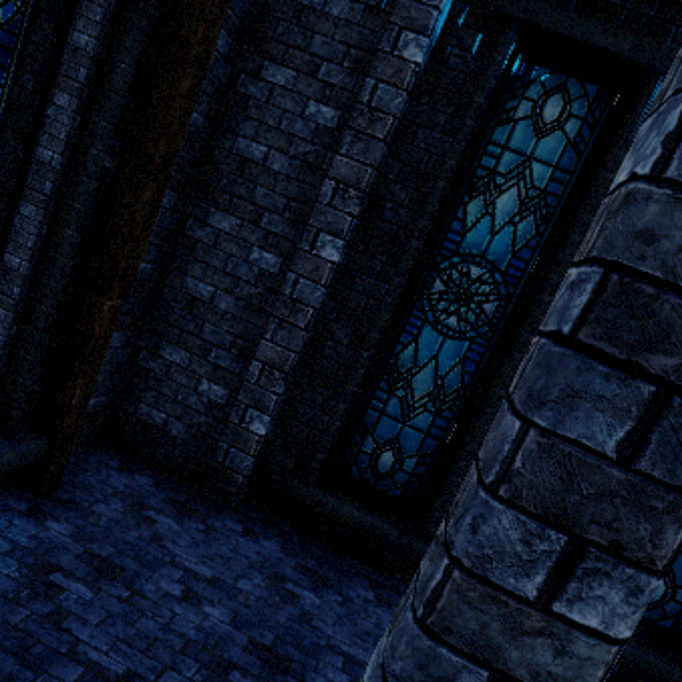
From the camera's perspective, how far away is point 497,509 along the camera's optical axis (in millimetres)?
1599

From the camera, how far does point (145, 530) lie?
5.63m

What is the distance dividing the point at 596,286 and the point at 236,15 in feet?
18.7

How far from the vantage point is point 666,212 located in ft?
4.91

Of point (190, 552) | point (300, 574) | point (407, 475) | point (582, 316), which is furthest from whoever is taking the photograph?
point (407, 475)

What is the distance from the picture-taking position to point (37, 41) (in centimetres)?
445

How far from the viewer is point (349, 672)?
192 inches

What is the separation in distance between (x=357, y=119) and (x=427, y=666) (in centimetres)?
556

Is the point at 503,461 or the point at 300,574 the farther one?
the point at 300,574

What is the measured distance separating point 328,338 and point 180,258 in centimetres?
179

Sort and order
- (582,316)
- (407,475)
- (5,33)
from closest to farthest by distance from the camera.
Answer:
(582,316)
(5,33)
(407,475)

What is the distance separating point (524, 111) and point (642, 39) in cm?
109

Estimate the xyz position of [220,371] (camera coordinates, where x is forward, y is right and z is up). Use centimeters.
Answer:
(681, -130, -34)

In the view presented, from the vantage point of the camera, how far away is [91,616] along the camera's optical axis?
4.24 m

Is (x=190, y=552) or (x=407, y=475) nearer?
(x=190, y=552)

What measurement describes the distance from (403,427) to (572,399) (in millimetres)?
5462

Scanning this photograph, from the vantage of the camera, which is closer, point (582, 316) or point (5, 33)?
point (582, 316)

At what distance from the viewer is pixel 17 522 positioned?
493 cm

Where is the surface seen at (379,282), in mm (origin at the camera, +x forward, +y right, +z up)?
(6673, 372, 568)

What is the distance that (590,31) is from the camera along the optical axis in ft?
19.9

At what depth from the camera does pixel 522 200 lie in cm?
662

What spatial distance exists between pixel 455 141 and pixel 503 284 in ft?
4.81

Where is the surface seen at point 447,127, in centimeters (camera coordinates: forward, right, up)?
(648, 100, 202)
